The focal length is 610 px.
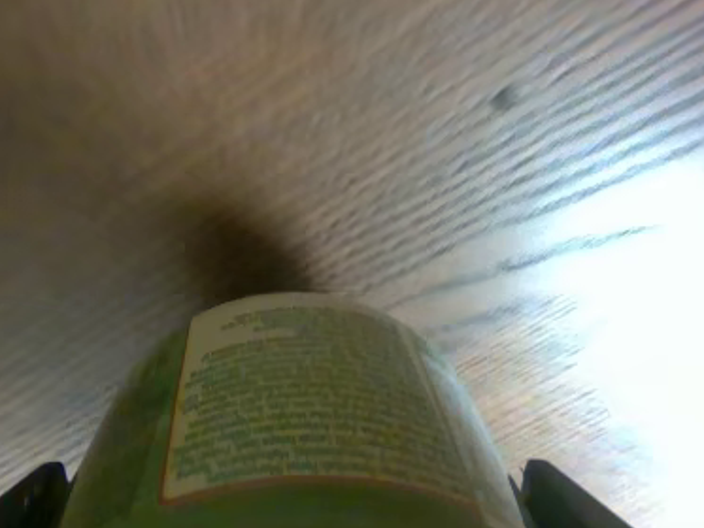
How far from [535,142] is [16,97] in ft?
0.329

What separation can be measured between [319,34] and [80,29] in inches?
1.69

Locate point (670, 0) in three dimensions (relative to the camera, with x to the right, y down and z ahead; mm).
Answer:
(60, -50, 120)

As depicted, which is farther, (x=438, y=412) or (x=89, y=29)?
(x=89, y=29)

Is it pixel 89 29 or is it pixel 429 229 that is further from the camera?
pixel 429 229

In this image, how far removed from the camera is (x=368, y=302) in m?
0.134

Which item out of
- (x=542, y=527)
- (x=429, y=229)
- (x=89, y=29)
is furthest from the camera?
(x=429, y=229)

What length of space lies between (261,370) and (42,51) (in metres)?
0.073

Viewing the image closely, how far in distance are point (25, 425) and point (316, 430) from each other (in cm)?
9.5

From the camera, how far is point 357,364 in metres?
0.083

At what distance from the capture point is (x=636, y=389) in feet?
0.503

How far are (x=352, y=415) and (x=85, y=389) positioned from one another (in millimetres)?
83

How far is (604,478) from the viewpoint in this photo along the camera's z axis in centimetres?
16.2

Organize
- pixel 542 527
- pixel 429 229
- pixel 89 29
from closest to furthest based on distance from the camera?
1. pixel 542 527
2. pixel 89 29
3. pixel 429 229

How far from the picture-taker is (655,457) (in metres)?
0.162

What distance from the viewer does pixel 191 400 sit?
0.248 ft

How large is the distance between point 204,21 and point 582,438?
0.426ft

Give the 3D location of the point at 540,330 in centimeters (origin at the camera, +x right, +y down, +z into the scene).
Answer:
(4.3, 1.5, 14.3)

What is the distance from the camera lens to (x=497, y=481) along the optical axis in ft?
0.258

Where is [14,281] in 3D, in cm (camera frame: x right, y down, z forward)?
(-6.9, 0.4, 12.0)

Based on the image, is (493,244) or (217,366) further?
(493,244)

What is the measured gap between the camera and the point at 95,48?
10.7cm

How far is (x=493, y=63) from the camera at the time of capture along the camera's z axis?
119 mm
